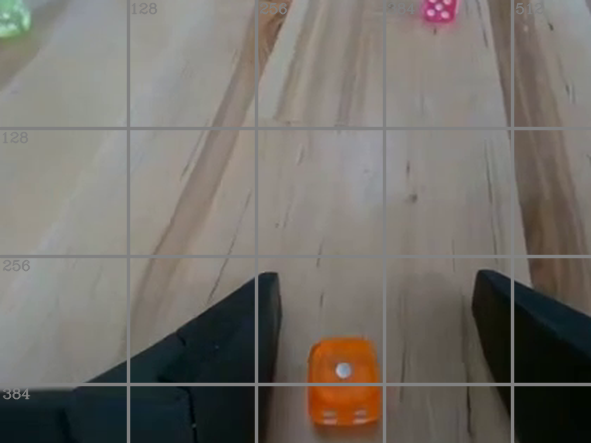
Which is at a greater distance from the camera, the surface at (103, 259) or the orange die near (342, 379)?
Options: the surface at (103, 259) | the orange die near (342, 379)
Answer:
the surface at (103, 259)
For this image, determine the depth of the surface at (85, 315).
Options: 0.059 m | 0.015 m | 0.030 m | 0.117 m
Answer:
0.117 m
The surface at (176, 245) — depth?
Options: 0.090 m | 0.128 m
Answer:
0.128 m
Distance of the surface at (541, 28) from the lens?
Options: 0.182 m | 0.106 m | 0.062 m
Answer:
0.182 m
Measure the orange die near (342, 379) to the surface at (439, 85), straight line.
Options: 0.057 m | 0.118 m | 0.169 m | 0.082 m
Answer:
0.118 m
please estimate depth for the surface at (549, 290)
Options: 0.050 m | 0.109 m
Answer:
0.109 m
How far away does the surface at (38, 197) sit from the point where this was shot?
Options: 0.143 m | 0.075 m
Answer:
0.143 m
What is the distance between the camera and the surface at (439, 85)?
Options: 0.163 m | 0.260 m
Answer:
0.163 m
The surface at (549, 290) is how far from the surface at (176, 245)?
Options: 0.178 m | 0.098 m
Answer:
0.098 m
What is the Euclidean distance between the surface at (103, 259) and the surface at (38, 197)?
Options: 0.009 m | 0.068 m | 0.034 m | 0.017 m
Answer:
0.034 m
